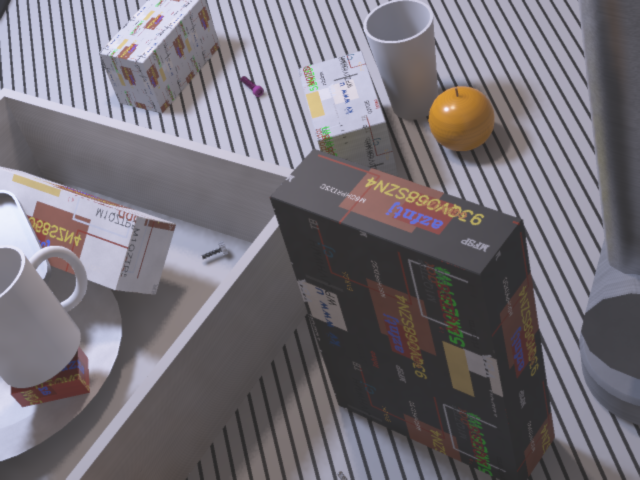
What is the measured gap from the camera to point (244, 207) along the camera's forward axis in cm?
131.6

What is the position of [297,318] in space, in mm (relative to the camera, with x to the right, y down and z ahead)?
(-21, 74, 1267)

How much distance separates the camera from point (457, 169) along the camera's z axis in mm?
1372

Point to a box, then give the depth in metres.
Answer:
(159,52), 1.504 metres

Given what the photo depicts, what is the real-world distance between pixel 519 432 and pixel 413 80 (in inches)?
18.27

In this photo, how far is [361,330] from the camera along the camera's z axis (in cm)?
107.2

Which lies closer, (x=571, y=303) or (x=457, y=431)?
(x=457, y=431)

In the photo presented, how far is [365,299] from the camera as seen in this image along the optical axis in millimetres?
1033

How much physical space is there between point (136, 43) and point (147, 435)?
555mm

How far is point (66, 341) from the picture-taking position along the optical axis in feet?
3.92

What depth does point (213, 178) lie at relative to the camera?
1.31 metres

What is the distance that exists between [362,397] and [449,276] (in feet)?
0.82

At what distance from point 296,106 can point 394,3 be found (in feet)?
0.56

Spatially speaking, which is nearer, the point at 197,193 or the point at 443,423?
the point at 443,423

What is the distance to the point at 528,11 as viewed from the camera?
1525 mm

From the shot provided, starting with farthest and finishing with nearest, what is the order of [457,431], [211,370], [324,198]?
[211,370], [457,431], [324,198]

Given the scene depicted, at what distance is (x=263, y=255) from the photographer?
118.8 cm

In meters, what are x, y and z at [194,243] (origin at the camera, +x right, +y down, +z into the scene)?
(-0.128, 0.004, 1.374)
